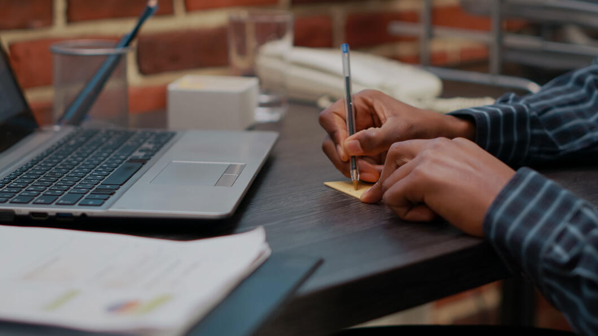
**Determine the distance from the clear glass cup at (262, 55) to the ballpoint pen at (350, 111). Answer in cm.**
29.8 centimeters

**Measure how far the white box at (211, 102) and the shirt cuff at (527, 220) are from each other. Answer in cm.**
43.5 centimeters

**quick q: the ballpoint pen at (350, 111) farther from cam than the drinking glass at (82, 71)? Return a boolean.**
false

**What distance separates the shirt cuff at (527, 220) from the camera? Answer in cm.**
74.5 centimeters

